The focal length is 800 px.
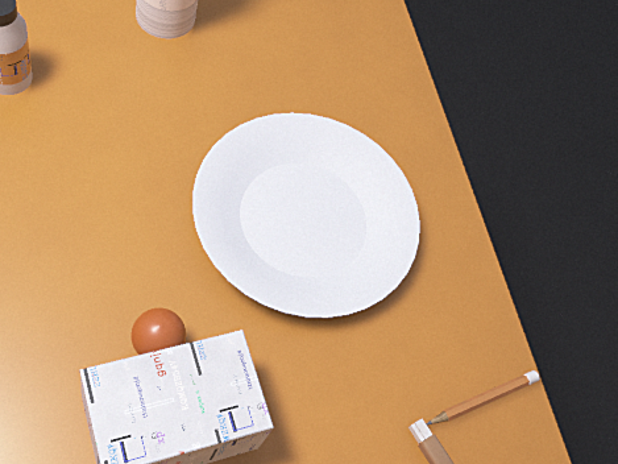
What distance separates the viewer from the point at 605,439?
173.3 cm

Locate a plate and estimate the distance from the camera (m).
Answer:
(306, 215), 0.728 m

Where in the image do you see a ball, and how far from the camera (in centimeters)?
(157, 331), 60.6 centimeters

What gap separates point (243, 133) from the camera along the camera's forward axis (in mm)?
734

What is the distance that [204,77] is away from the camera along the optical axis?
780mm

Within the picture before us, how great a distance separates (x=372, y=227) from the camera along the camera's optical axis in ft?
2.415

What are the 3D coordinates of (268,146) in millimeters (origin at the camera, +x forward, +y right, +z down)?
(745, -38, -79)

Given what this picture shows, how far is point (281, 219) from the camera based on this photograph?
2.363 feet

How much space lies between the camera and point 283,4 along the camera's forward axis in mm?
847

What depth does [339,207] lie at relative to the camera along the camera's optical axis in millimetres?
740

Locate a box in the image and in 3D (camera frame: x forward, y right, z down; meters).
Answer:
(173, 410), at (0.557, -0.095, 0.124)

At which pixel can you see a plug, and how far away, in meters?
[434, 451], 0.644 meters

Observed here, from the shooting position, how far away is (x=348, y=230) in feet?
2.399

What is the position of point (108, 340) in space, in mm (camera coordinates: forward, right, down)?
(637, -160, 87)

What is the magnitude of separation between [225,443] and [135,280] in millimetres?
172

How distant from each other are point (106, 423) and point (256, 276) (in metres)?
0.190
